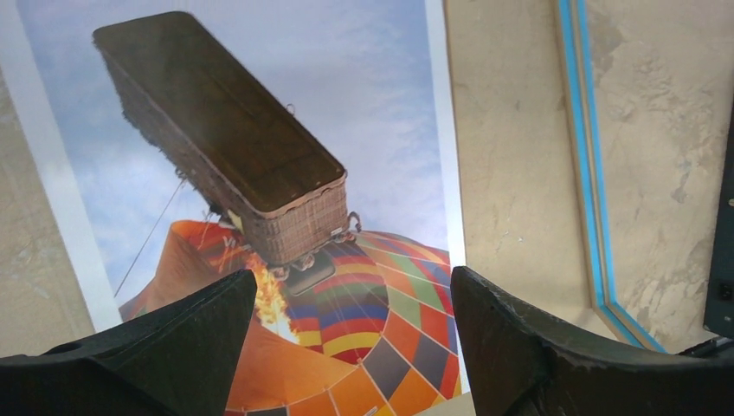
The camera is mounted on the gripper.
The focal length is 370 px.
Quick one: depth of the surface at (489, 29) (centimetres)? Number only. 33.3
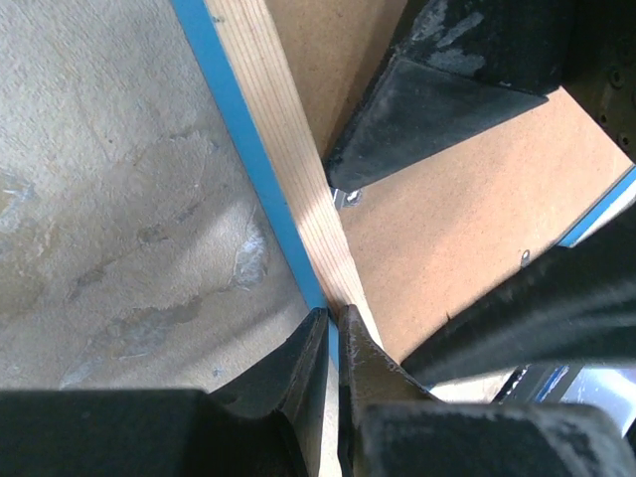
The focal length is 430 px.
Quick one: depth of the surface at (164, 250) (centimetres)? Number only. 12.5
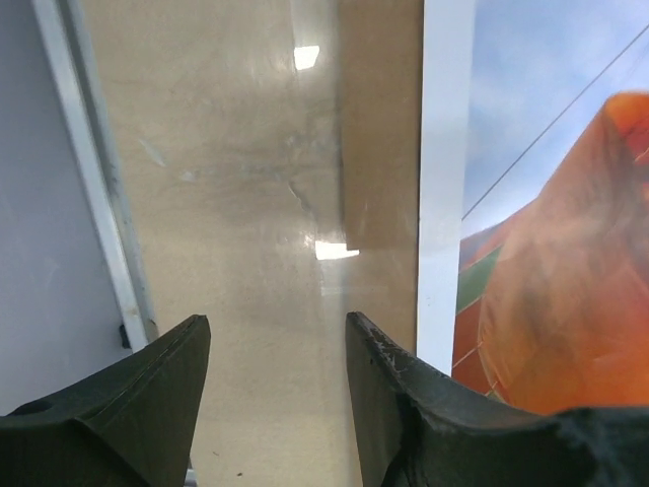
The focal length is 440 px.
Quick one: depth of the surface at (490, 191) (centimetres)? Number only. 16.8
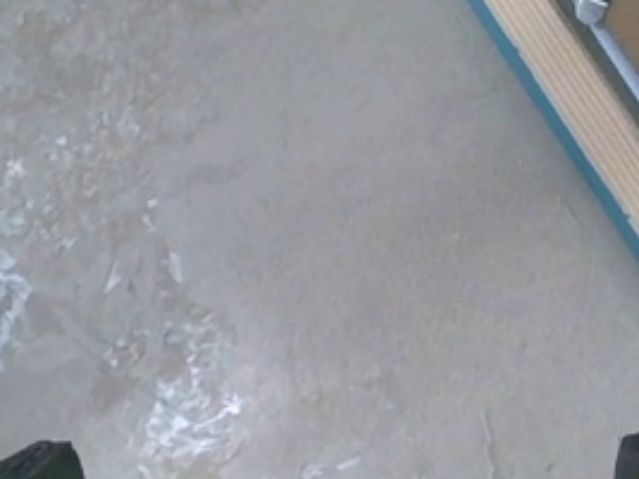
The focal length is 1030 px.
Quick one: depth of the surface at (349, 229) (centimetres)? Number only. 29.4
